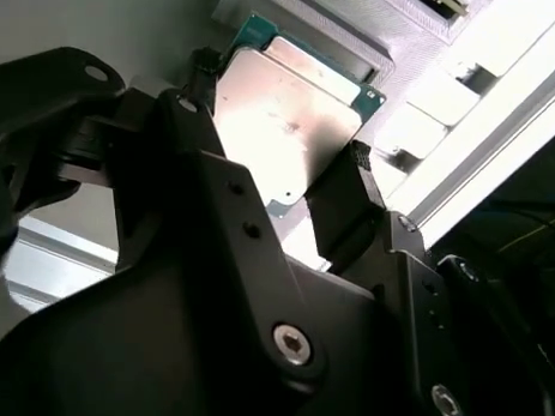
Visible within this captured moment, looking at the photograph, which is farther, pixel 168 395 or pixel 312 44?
pixel 312 44

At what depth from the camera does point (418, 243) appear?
128 mm

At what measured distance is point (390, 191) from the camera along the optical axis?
210mm

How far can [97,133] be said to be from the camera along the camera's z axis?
107 millimetres

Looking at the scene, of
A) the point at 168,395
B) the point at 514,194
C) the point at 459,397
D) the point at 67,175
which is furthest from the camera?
the point at 514,194

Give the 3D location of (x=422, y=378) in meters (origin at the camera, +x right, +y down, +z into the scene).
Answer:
(0.024, 0.029, 0.080)

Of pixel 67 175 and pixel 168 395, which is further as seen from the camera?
pixel 67 175

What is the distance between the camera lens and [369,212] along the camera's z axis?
0.14 m

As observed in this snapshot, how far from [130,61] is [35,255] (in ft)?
0.35

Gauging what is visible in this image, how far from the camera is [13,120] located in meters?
0.08

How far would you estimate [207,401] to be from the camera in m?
0.06

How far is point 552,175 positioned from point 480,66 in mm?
1211

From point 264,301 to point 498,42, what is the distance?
0.15 meters

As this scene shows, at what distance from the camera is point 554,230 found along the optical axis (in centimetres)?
135.9

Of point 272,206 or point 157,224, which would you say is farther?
point 272,206

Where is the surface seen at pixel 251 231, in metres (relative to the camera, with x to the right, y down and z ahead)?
(-0.005, 0.004, 0.087)

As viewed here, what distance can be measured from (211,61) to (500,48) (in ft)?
0.34

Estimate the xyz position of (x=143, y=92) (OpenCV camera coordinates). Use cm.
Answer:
(-3.5, -3.0, 12.4)

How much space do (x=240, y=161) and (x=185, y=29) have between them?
48 mm

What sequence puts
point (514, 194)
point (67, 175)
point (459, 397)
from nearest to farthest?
1. point (459, 397)
2. point (67, 175)
3. point (514, 194)

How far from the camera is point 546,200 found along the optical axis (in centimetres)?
127.0

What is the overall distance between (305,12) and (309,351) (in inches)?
4.35

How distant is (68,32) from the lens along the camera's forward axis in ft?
0.50
